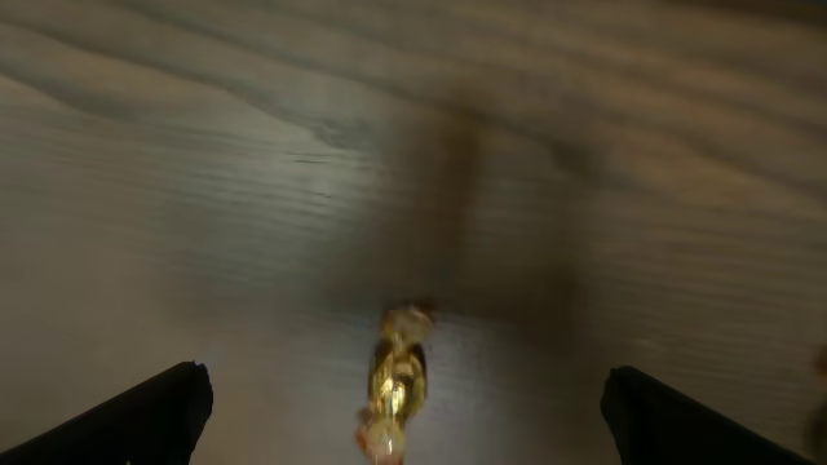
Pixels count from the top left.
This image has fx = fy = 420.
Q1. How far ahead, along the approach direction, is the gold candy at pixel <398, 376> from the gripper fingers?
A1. 0.032 meters

